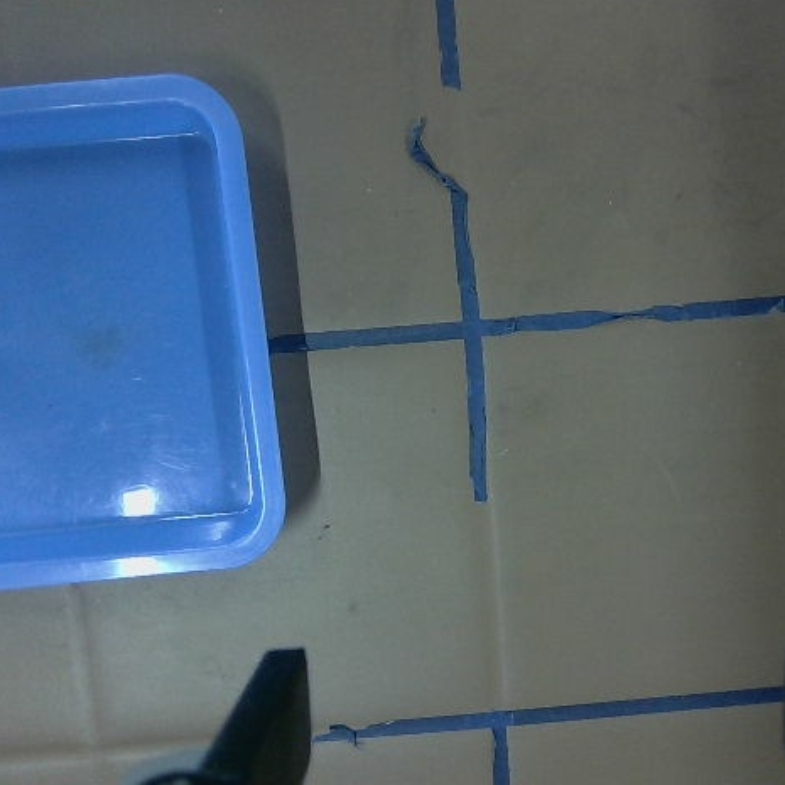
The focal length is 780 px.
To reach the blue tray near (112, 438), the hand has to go left.
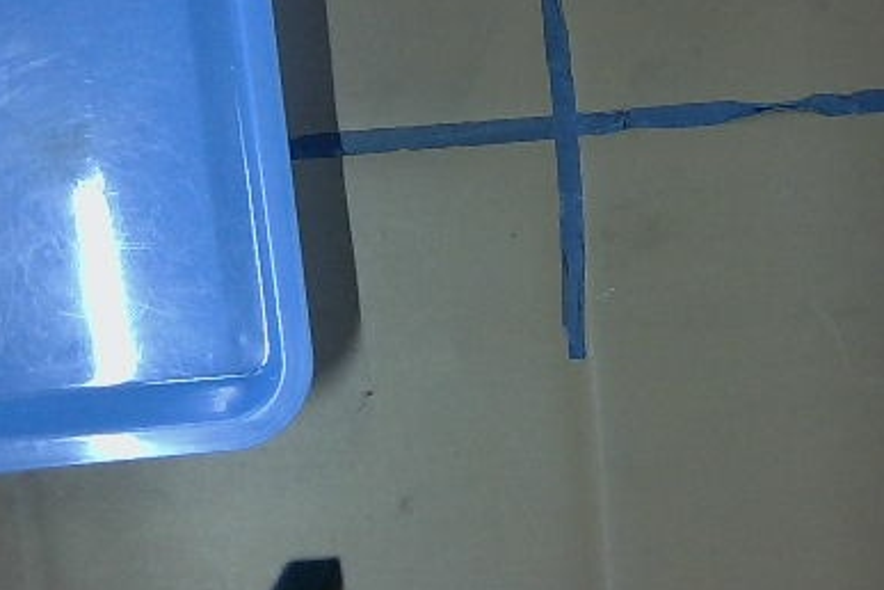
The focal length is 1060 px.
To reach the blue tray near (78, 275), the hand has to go left.
